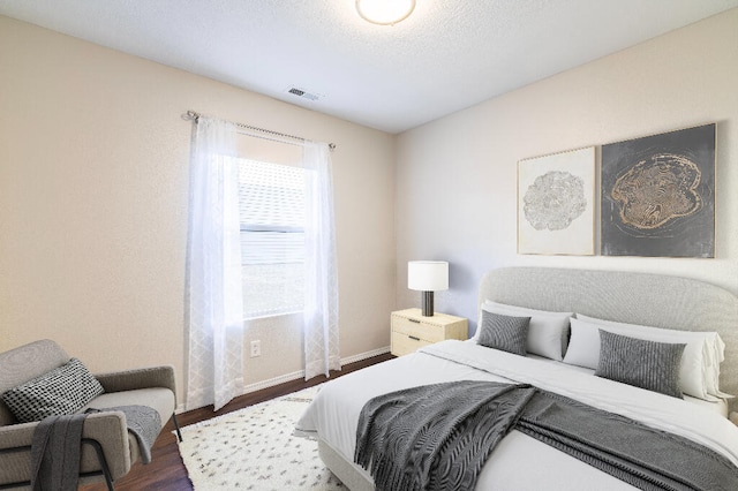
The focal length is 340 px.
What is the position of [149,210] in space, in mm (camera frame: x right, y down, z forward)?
(-1691, -271, 2586)

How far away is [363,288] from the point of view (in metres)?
3.96

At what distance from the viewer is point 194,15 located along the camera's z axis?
2.07 metres

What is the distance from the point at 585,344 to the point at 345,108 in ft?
9.62

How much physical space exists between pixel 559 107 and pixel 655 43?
0.66m

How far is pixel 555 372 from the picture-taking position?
2.05 m

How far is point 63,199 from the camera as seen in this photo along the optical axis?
2.26 meters

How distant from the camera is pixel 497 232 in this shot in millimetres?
3201

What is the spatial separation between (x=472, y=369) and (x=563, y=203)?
157 cm

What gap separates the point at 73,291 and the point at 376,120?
310 cm

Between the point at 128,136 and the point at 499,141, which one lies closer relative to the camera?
the point at 128,136

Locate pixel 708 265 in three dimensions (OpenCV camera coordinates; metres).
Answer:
(2.13, 0.13, 2.11)

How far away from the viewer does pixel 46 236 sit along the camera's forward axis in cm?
220

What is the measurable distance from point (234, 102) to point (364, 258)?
6.82 feet

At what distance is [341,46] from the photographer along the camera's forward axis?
7.75 ft

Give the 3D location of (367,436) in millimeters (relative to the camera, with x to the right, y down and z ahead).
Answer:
(-8, 906, 1595)

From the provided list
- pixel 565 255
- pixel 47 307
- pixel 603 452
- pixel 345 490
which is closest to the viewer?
pixel 603 452

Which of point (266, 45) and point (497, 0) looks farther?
point (266, 45)

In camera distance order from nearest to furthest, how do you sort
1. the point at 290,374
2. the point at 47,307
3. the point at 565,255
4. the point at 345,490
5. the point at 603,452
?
the point at 603,452, the point at 345,490, the point at 47,307, the point at 565,255, the point at 290,374

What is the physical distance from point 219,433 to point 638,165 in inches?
138

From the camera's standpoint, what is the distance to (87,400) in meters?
1.88

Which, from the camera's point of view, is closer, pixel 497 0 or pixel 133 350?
pixel 497 0

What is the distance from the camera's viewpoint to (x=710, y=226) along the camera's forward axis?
6.81ft
